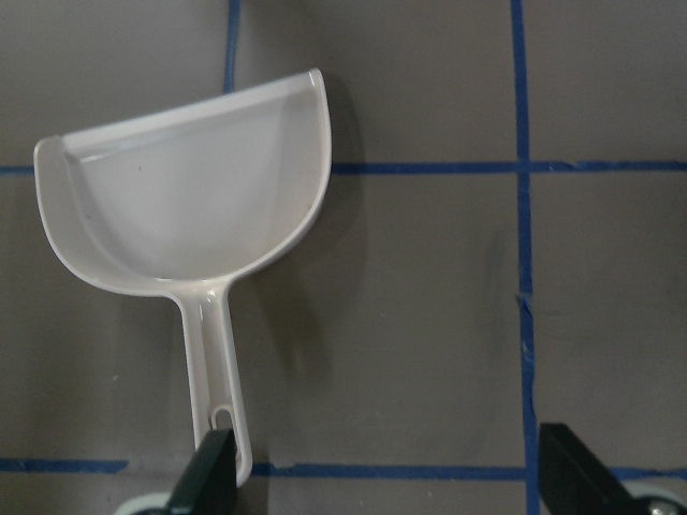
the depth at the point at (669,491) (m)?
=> 0.377
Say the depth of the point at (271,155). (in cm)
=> 40.9
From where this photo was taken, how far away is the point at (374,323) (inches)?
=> 15.5
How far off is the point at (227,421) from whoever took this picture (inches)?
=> 13.8
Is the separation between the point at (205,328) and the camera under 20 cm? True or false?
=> False.
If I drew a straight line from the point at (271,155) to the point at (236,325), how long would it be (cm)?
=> 14.1
